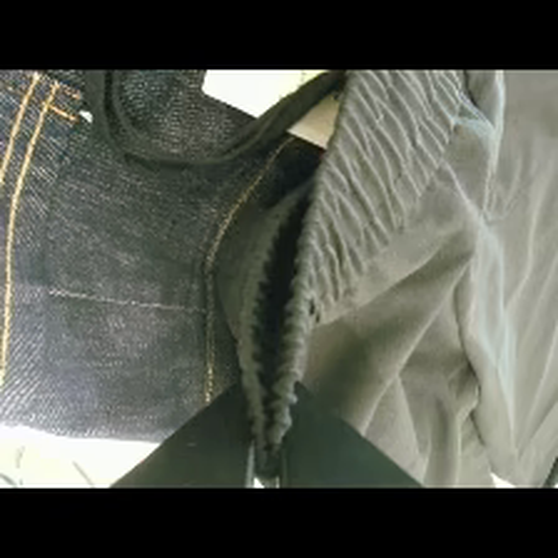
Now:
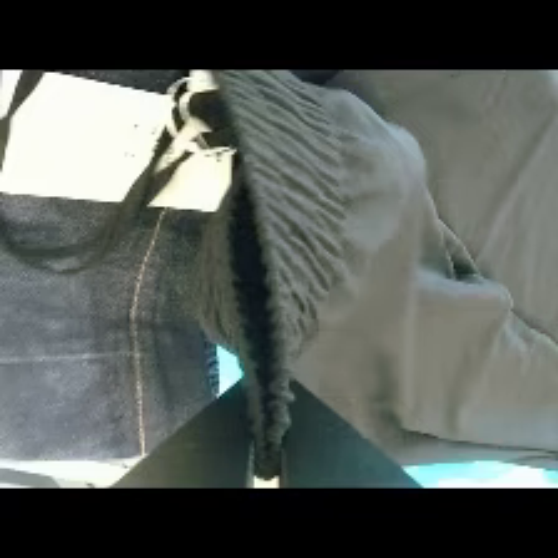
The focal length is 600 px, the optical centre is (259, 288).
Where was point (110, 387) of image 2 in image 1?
[177, 349]
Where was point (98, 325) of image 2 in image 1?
[171, 268]
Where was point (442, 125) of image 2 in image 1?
[530, 115]
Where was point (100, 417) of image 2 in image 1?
[162, 386]
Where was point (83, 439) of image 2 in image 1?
[139, 412]
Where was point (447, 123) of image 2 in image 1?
[534, 113]
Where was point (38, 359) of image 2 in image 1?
[103, 300]
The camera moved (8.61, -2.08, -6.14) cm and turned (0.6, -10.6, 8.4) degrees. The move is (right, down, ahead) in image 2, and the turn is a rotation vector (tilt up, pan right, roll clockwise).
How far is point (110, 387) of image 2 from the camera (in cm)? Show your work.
Match in image 1: (177, 349)
Lens distortion: small
Corrected for the turn = (177, 349) rotated by (-0.6, 10.6, -8.4) degrees = (298, 358)
Shift in x = 298 - 110 = 188 px
Pixels from centre = 298 - 259 = 39 px
Depth = (focal length × move right - pixels from centre × move ahead) / shift = (600 × 8.61 - 39 × (-6.14)) / 188 = (5166 - (-239.46)) / 188 = 5405.46 / 188 = 28.8 cm
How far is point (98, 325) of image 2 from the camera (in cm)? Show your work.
Match in image 1: (171, 268)
Lens distortion: small
Corrected for the turn = (171, 268) rotated by (-0.6, 10.6, -8.4) degrees = (281, 279)
Shift in x = 281 - 98 = 183 px
Pixels from centre = 281 - 259 = 22 px
Depth = (focal length × move right - pixels from centre × move ahead) / shift = (600 × 8.61 - 22 × (-6.14)) / 183 = (5166 - (-135.08)) / 183 = 5301.08 / 183 = 29.0 cm
